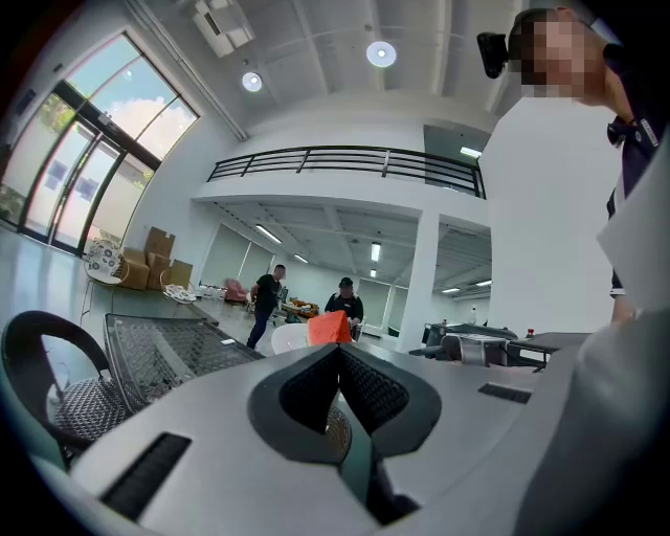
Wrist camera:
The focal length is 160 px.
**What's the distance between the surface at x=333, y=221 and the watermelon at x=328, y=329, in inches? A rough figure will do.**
110

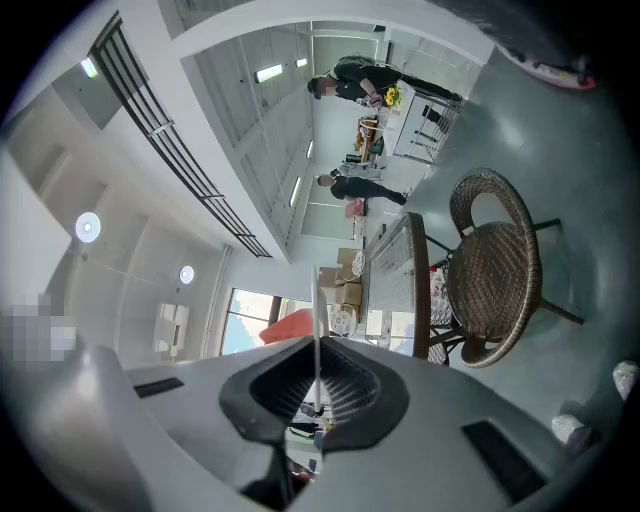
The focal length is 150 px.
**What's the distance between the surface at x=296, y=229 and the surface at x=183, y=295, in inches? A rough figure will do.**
165

